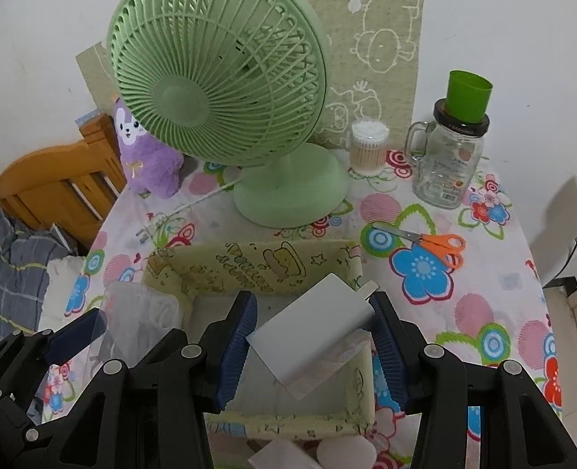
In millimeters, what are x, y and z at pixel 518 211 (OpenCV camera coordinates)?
(573, -55, 511)

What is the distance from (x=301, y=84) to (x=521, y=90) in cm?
41.9

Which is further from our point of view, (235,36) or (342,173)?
(342,173)

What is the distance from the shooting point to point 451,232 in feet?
1.06

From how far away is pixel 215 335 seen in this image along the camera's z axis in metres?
0.09

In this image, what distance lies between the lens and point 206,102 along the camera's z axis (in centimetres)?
18.5

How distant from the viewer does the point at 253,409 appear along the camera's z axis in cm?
23.1

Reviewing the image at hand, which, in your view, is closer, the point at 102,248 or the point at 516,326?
the point at 516,326

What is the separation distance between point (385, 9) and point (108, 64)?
0.47 metres

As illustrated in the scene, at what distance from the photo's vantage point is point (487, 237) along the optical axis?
12.00 inches

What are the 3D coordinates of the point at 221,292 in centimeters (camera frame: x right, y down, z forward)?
(-7.5, 6.4, 29.4)

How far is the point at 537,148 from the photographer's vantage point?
1.195 feet

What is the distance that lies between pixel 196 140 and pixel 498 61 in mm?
446

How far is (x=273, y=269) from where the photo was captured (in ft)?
0.83

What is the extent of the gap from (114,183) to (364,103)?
55.3cm

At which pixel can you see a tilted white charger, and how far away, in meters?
[314,338], 0.094 meters

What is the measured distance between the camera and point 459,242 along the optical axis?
1.017 ft

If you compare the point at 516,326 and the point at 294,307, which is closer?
the point at 294,307
